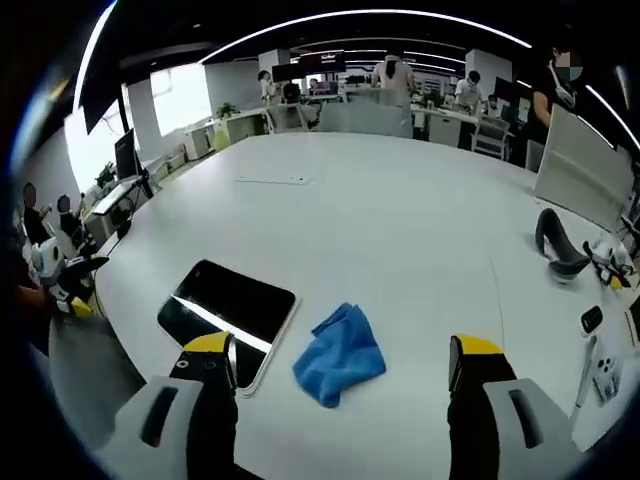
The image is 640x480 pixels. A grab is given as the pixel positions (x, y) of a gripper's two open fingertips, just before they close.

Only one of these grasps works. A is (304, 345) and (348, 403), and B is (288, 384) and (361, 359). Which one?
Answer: A

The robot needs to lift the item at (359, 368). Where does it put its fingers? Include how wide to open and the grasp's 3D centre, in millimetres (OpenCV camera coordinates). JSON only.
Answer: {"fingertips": [[306, 343], [349, 401]], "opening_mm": 90, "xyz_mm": [-5, 148, 208]}

